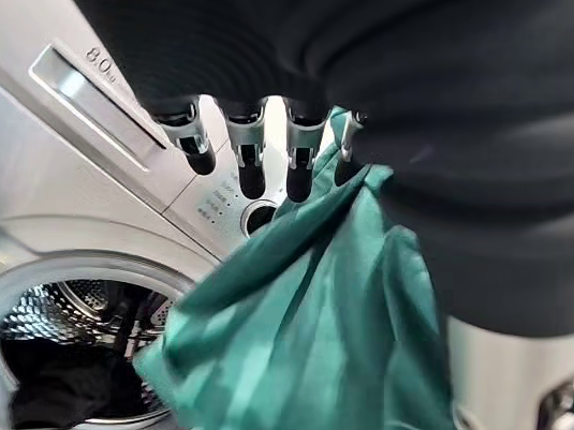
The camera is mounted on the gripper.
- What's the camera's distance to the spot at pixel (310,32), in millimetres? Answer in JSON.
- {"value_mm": 64}
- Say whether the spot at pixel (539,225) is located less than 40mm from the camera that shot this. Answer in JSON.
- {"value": false}
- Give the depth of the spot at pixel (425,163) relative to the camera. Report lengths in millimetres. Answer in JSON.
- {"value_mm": 66}
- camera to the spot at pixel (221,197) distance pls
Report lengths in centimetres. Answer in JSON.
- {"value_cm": 36.9}
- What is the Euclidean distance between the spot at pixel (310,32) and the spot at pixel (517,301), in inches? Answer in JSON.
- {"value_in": 2.7}
